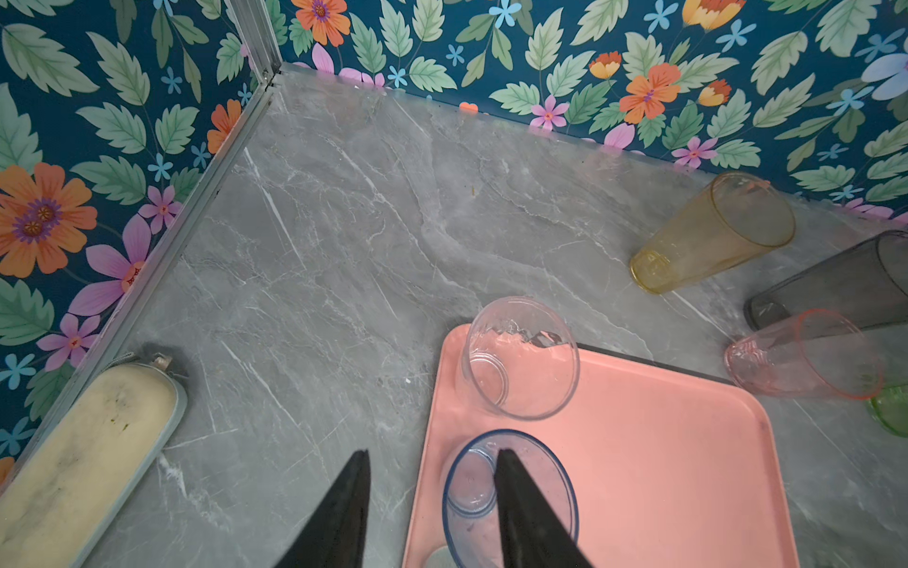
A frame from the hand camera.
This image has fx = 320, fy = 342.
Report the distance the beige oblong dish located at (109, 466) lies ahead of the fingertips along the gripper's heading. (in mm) 108 mm.
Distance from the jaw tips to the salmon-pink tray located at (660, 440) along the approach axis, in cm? 17.7 cm.
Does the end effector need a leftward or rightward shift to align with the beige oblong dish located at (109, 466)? Left.
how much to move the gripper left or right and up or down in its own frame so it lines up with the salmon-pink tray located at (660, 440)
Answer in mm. Right by 244 mm and down by 212 mm.
